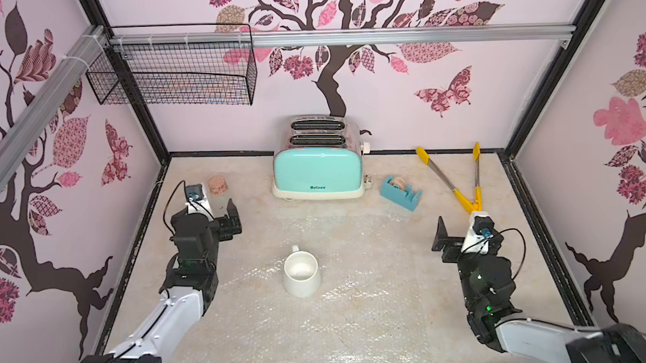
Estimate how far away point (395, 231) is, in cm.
104.3
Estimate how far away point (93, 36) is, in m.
0.85
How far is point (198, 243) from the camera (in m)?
0.65
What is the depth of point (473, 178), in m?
1.17
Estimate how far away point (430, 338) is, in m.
0.86
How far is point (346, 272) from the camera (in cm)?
95.3
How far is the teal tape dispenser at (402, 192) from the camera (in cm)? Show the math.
Edges: (383, 183), (420, 201)
Physical size ≈ 11.8 cm
Apparent size = √((420 - 383)² + (201 - 183)²) = 41 px
Focal length ≈ 370 px
Depth = focal length × physical size / apparent size = 370 × 11.8 / 41 = 106.5 cm
